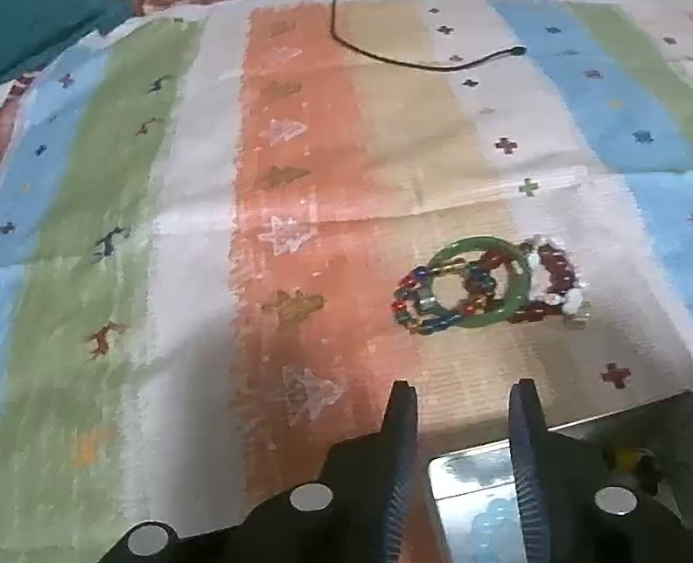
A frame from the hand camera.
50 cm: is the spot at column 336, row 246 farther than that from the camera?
No
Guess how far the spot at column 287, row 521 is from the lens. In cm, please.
8.0 cm
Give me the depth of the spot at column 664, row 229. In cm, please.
36.5 cm
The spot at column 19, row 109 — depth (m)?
0.530 m
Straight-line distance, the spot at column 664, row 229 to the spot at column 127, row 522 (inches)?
16.7 in
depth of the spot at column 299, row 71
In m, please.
0.529 m
